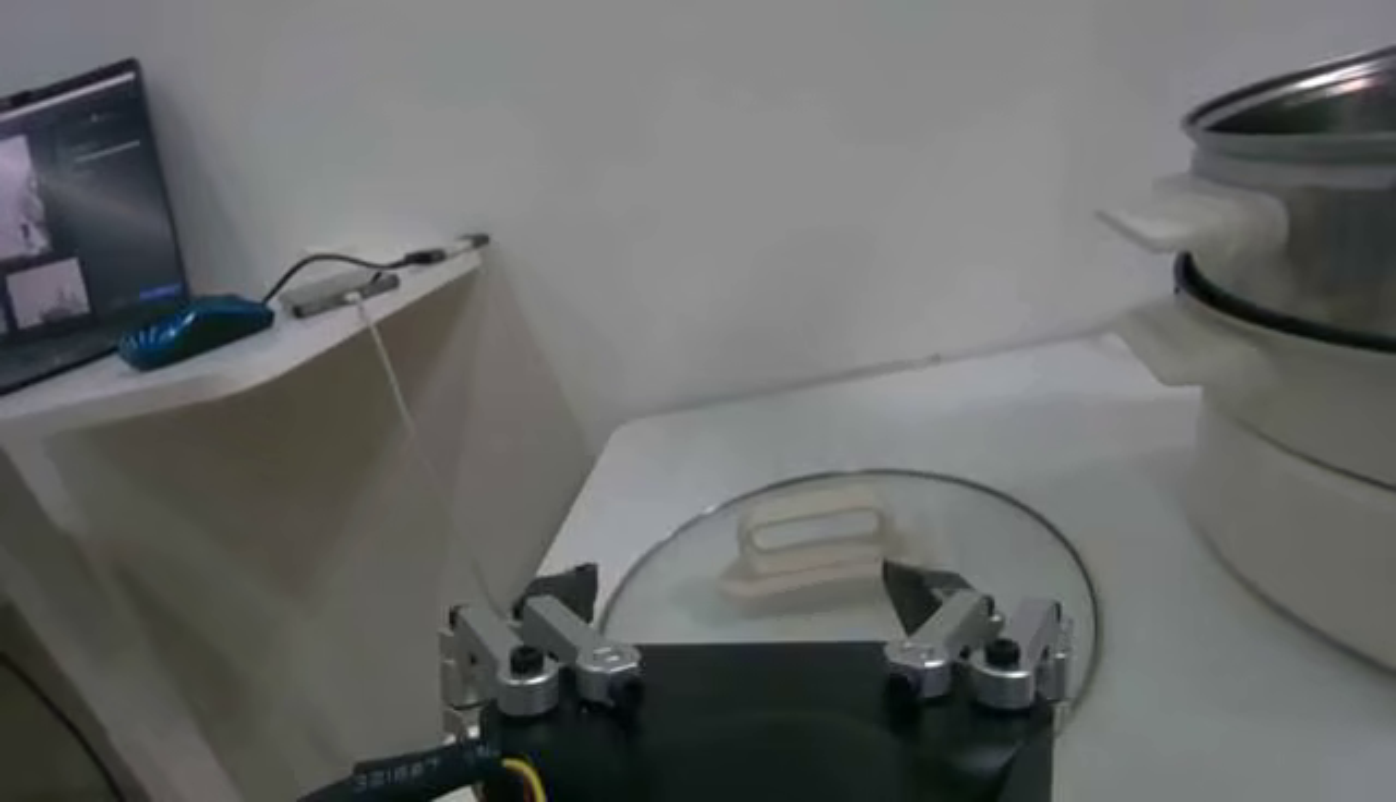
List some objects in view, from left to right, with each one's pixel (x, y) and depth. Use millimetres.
1. black laptop: [90, 245]; 731 mm
2. blue computer mouse: [206, 323]; 494 mm
3. glass pot lid: [799, 559]; 406 mm
4. metal steamer pot: [1281, 225]; 261 mm
5. glass pot lid: [1338, 110]; 378 mm

